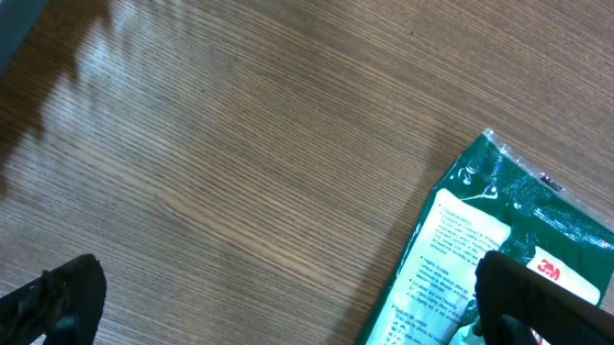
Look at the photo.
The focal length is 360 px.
<question>How far is it, along the gripper's heading, from the fingertips to the green packet at pixel x=499, y=208? Use inches. Answer in JSON.</question>
<answer>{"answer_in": 4.6}</answer>
<question>Would you need to slide right to line up with the green packet at pixel x=499, y=208? Answer in JSON.</question>
<answer>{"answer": true}</answer>
